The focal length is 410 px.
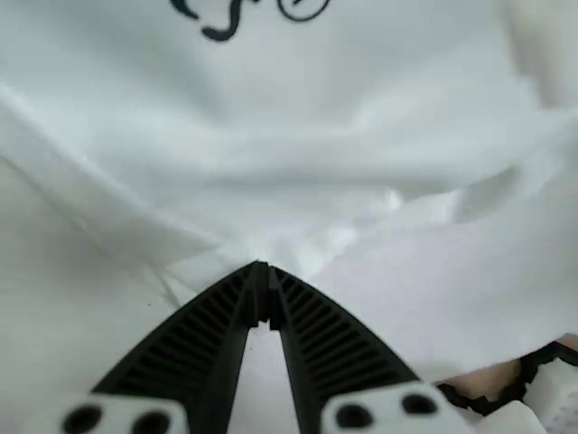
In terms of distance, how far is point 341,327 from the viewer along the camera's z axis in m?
0.10

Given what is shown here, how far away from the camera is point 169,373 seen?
0.09 meters

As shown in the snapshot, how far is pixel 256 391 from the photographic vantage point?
18.7 cm

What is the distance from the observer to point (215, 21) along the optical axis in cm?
10.9

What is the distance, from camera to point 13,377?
0.17 meters

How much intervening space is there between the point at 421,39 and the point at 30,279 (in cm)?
14.9

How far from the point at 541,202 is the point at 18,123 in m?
0.17

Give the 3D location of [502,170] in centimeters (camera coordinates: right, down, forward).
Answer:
(7.4, -1.6, 14.2)

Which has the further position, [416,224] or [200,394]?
[416,224]

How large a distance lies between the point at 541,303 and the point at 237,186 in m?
0.14

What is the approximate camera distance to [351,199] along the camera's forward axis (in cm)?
14.1

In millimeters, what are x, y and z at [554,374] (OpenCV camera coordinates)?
(127, 76, 195)

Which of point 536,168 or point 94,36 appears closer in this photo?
point 94,36

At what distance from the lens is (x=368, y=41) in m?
0.12

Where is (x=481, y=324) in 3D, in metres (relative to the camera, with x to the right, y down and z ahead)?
(0.085, 0.047, 0.180)

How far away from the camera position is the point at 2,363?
16.0 centimetres

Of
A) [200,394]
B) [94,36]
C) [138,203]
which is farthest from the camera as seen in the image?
[138,203]

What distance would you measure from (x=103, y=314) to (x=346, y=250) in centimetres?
9.4

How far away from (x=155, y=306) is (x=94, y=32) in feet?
0.31

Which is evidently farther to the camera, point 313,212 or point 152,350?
point 313,212

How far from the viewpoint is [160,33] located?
0.11m

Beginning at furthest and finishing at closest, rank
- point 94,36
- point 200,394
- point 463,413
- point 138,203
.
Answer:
point 463,413 → point 138,203 → point 94,36 → point 200,394

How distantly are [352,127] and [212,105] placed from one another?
4.4cm
